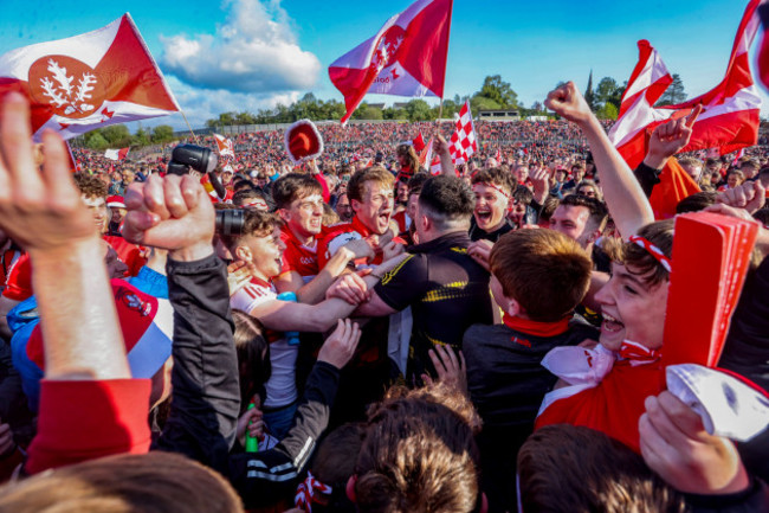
estimated depth of the black camera at (192, 159) - 1.26 meters
